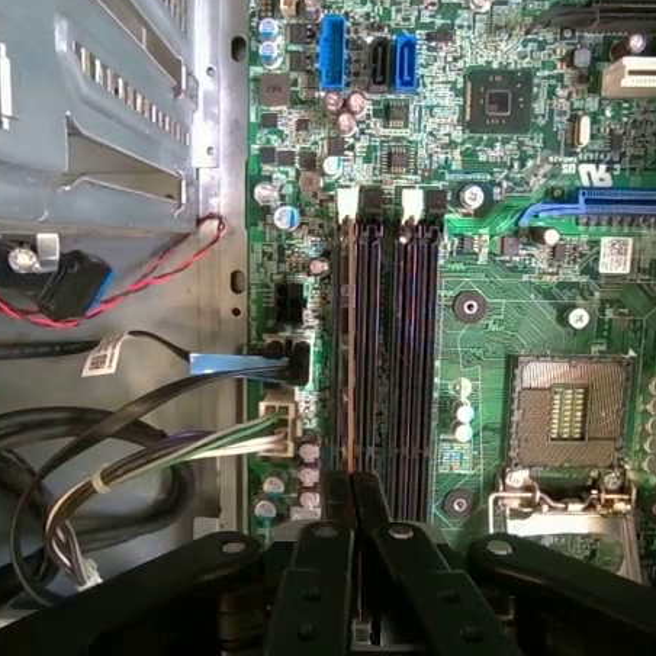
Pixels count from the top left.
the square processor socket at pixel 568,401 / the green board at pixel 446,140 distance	10 cm
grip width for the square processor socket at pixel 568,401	4 cm
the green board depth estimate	20 cm
